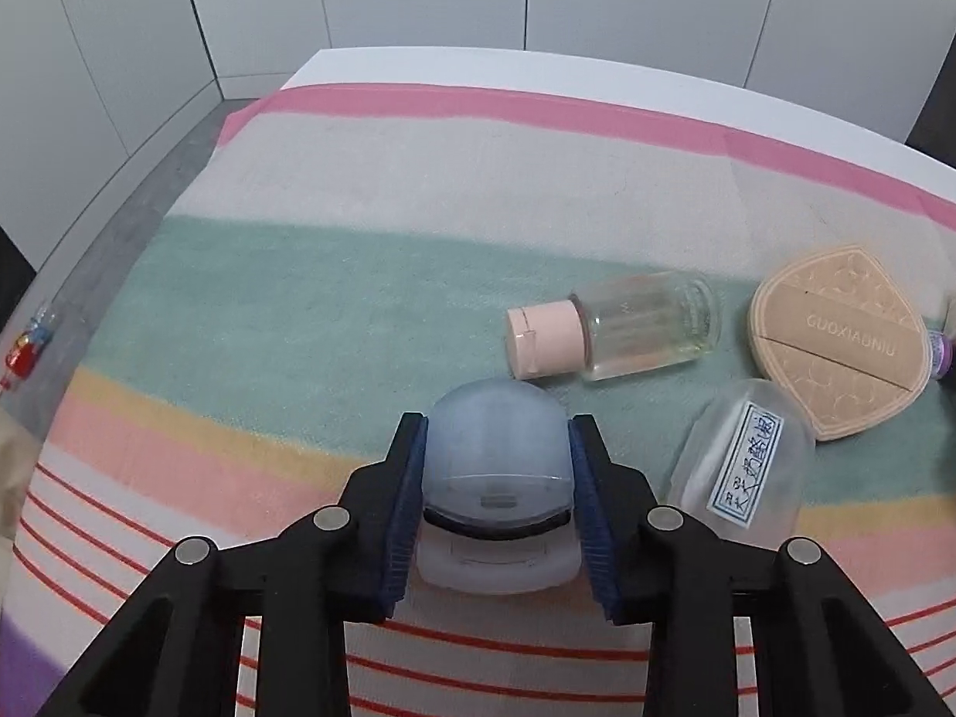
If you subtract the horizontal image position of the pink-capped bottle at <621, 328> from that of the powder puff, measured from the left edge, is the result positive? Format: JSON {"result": "yes"}
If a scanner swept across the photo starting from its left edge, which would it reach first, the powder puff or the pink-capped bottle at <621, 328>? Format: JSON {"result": "the pink-capped bottle"}
